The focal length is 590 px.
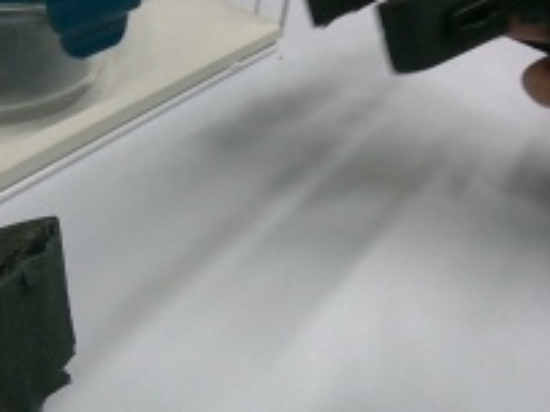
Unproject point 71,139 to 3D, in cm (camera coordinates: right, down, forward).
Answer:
(-9.2, -3.0, 27.4)

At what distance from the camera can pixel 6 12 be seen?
0.734 ft

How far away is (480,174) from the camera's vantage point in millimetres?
341

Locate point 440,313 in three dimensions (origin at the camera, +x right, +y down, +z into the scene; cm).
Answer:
(7.1, 4.6, 25.0)

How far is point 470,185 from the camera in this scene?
33.0 centimetres

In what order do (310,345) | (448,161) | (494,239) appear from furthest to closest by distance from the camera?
(448,161) > (494,239) > (310,345)

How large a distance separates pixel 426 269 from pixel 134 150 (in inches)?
6.01

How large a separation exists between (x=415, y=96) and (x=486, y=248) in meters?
0.148

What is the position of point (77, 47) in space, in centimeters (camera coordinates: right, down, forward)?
(-7.9, -6.3, 24.1)

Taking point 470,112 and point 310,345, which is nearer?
point 310,345

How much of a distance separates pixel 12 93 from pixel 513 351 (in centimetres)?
23.9

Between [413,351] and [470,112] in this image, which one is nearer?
[413,351]

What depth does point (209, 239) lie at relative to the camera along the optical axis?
0.842ft

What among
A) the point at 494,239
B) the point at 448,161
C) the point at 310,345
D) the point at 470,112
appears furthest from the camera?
the point at 470,112

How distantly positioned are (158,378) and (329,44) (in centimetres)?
30.5

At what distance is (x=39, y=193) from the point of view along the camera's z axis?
258 millimetres

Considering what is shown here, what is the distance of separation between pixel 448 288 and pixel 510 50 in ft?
1.067

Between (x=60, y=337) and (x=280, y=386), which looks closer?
(x=60, y=337)

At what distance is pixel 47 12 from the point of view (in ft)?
0.739

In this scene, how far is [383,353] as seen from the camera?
0.744 feet

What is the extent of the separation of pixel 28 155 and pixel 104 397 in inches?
4.57

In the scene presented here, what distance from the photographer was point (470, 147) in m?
0.362

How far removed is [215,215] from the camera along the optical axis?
0.270 m
